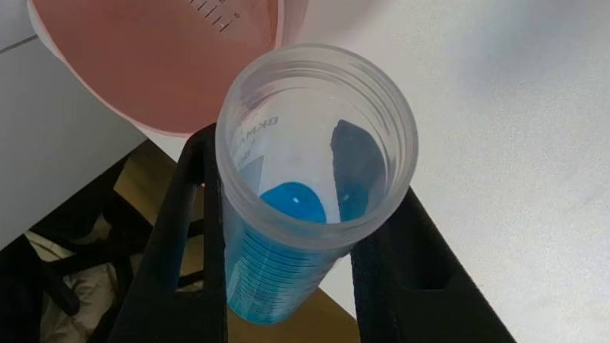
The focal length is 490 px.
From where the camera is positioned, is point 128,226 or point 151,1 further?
point 128,226

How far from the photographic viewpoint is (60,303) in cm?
84.4

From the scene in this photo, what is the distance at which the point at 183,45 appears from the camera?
0.876ft

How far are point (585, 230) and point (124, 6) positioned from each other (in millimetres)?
264

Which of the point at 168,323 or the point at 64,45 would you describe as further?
the point at 64,45

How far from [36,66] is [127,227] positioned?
679mm

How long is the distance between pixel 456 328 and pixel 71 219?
93.3 cm

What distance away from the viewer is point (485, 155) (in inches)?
10.17

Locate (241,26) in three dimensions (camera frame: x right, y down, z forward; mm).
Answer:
(-31, -69, 229)

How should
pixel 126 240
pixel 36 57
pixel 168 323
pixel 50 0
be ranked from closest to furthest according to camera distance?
pixel 168 323, pixel 50 0, pixel 36 57, pixel 126 240

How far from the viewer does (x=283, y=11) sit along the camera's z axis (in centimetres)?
17.0

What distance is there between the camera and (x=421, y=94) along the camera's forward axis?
0.837ft

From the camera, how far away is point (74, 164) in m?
0.659

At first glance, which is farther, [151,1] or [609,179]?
[151,1]

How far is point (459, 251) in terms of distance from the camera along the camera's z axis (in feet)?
0.984

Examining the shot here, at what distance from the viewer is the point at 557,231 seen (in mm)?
263

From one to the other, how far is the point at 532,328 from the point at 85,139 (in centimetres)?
55.9

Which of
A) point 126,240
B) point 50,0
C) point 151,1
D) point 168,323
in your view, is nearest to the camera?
point 168,323

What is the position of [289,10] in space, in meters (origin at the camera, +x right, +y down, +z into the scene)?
(-0.006, -0.060, 0.180)

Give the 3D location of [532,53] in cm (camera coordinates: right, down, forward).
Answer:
(9.6, -5.1, 22.2)

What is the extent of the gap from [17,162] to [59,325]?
47.1cm

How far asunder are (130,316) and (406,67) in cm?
20.8

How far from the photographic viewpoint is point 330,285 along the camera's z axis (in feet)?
1.220
